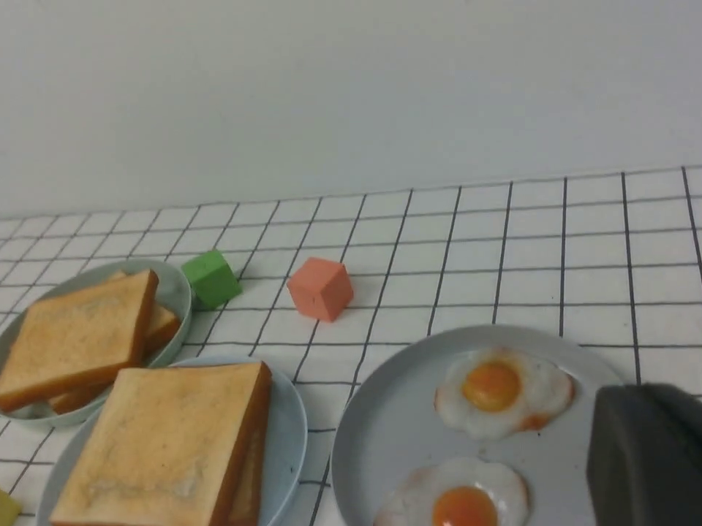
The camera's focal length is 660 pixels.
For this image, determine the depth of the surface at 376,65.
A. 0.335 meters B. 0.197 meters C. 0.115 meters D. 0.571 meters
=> D
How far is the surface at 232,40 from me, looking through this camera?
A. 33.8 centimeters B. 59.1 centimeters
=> B
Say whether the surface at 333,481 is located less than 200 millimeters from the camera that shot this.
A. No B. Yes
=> A
